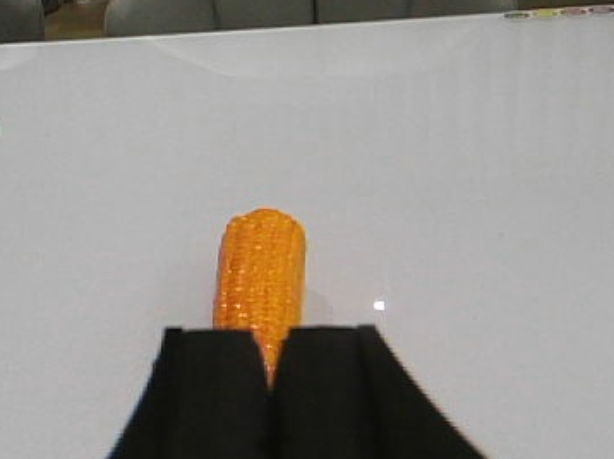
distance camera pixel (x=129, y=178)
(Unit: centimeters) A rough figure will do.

Maybe 59 cm.

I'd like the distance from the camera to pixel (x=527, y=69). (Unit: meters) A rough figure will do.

The depth is 0.73 m.

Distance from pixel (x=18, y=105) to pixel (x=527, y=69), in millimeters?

I get 439 mm.

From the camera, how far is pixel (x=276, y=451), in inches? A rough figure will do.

It's about 4 in away.

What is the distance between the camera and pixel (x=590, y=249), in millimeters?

I'd estimate 484 mm.

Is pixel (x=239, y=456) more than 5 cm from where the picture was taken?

Yep.

